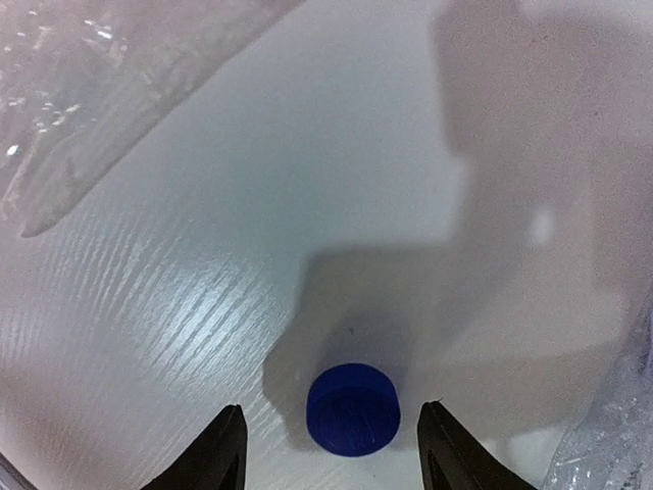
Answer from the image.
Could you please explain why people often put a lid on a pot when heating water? A lid traps heat and steam, so the water boils sooner and less energy is wasted.
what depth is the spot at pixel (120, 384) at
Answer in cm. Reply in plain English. The distance between the lens and the spot at pixel (120, 384) is 11.1 centimetres.
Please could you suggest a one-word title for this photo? Grasping
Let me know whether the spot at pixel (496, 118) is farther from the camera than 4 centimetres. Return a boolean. True
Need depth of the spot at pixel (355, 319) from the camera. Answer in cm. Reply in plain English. The camera sees the spot at pixel (355, 319) at a depth of 10.4 centimetres.
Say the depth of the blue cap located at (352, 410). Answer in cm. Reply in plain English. The camera is separated from the blue cap located at (352, 410) by 9.6 centimetres.
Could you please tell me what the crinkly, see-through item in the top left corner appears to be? A clear plastic bag
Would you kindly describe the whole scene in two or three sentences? A small, round, dark blue object sits on a pale, slightly shiny surface, between the two black fingertips of a gripper. Clear, crinkled plastic is visible at the top left and bottom right, and soft shadows fall across the surface.
